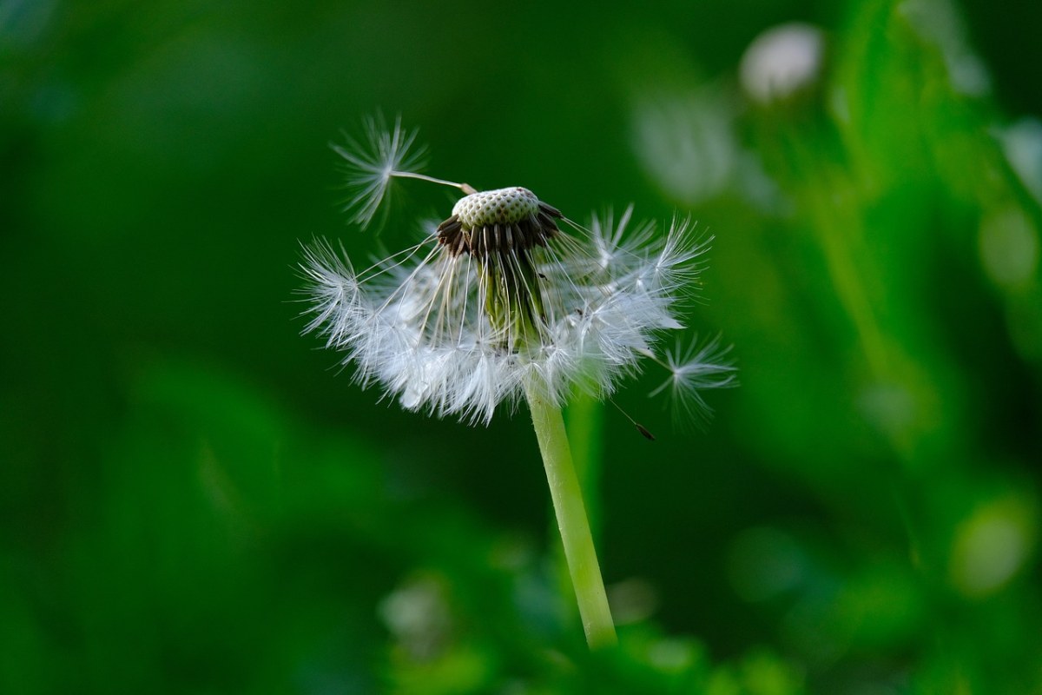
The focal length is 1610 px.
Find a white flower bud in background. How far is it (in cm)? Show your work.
Position in the image: (781, 62)
Edges: (745, 92), (820, 30)
Apparent span = sqrt((820 - 745)**2 + (92 - 30)**2) = 97 px
True span ~ 1.5 cm
Depth = focal length * true span / apparent span = 1610 * 1.5 / 97 = 24.9 cm
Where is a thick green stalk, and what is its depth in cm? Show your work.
Position in the image: (571, 520)
Edges: (536, 385), (604, 645)
Apparent span = sqrt((604 - 536)**2 + (645 - 385)**2) = 269 px
True span ~ 2.8 cm
Depth = focal length * true span / apparent span = 1610 * 2.8 / 269 = 16.8 cm
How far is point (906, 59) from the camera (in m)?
0.206
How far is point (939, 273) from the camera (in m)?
0.224
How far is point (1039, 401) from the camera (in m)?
0.227
